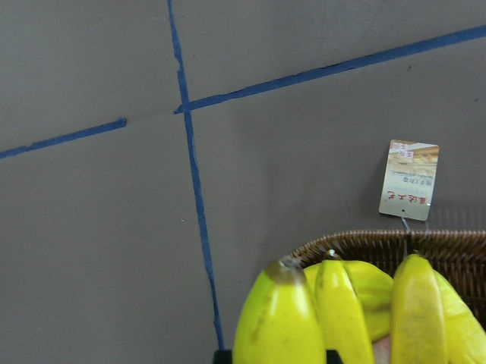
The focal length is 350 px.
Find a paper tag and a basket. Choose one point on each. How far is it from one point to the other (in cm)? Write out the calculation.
Paper tag: pixel (408, 181), depth ≈ 32.9 cm
Basket: pixel (454, 252), depth ≈ 30.2 cm
Offset in the image plane ≈ 6.6 cm
Depth offset = 32.9 - 30.2 = 2.7 cm
Total distance = sqrt(offset in the image plane^2 + depth offset^2) = sqrt(6.6^2 + 2.7^2) = 7.1 cm
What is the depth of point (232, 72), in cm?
39.8
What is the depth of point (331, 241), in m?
0.321
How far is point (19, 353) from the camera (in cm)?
52.8
